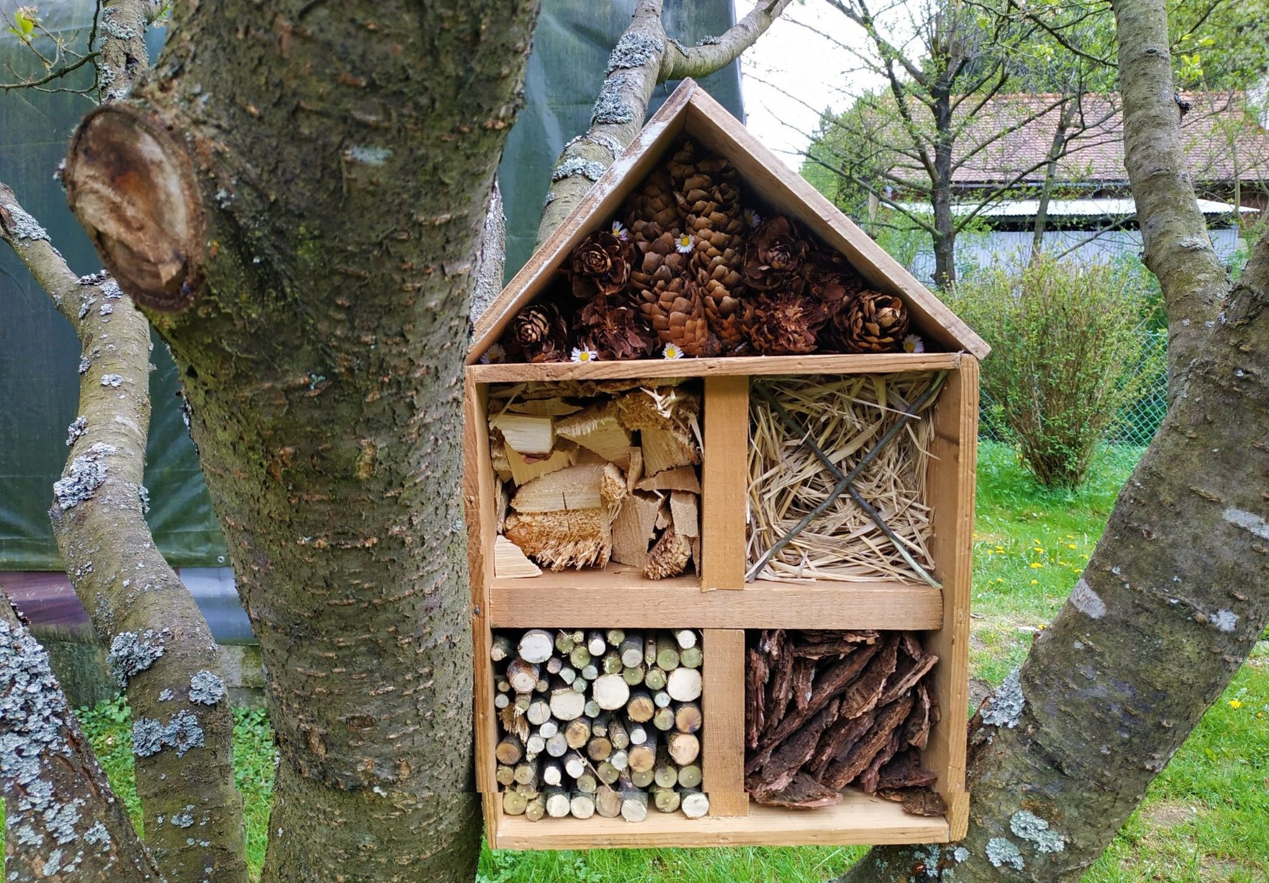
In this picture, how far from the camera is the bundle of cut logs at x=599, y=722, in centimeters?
58.0 cm.
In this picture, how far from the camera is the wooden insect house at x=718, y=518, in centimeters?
55.0 cm.
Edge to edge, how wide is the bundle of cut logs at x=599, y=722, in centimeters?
12.6 cm.
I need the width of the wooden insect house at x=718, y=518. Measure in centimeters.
31.3 cm.
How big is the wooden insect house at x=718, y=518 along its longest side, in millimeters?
472 mm.
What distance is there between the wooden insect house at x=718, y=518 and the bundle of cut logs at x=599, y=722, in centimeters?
15.5 cm.
